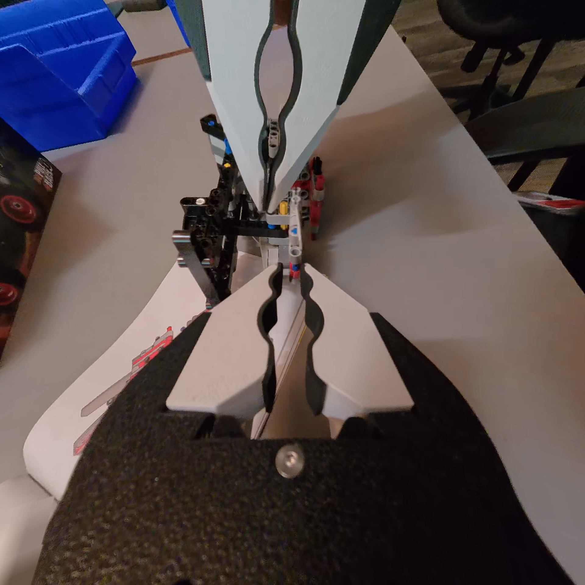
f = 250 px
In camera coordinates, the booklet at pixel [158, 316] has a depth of 193 millimeters.
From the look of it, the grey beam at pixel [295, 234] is 141 millimeters from the camera.
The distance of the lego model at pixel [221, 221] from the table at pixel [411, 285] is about 135 millimeters.
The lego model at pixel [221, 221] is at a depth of 147 millimeters.
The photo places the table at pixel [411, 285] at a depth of 173 millimeters.
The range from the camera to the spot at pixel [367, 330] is 88 millimeters.
